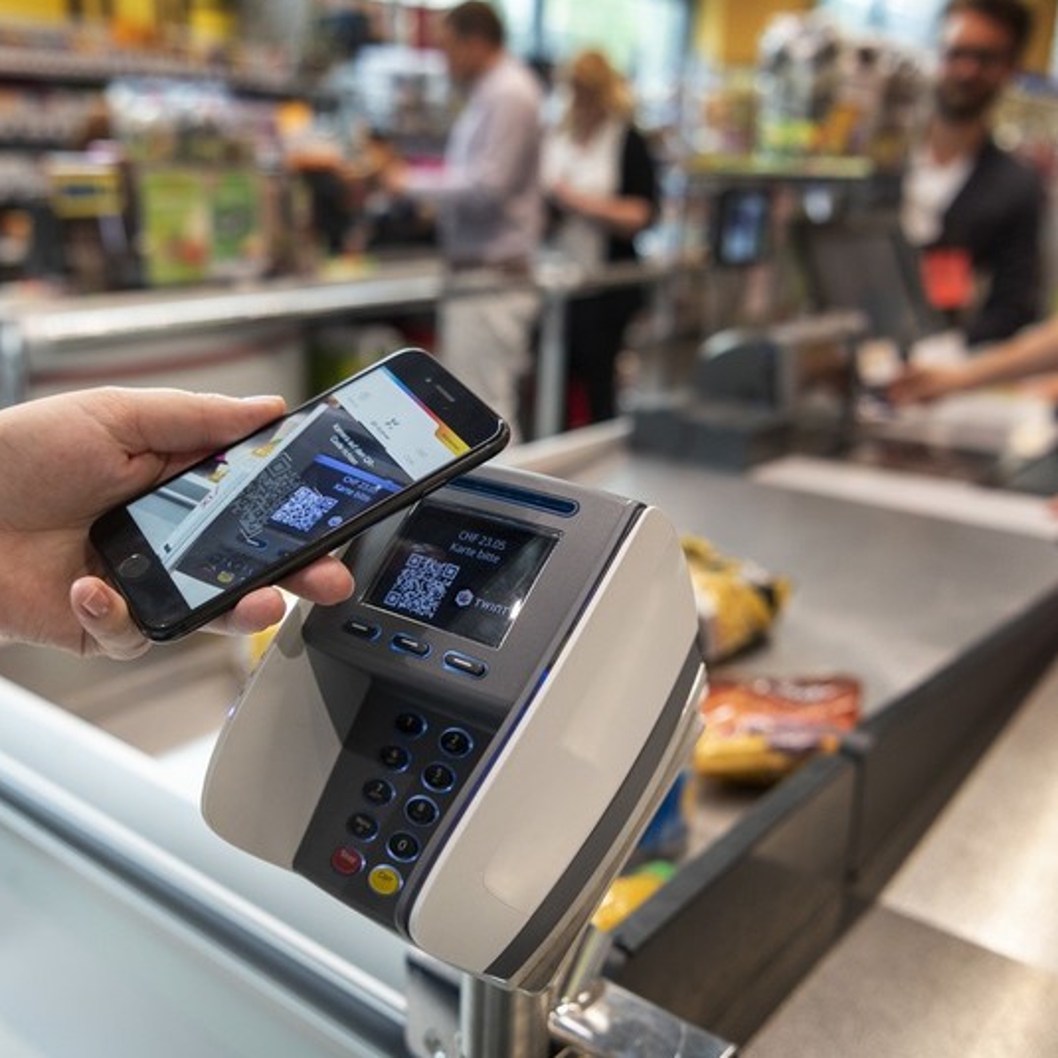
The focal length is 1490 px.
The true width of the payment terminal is 14 centimetres.
